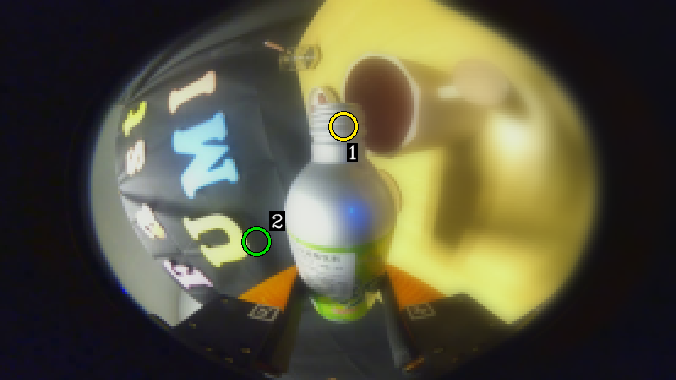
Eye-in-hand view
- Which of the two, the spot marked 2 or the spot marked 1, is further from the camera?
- the spot marked 2
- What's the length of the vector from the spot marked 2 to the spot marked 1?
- 806 mm
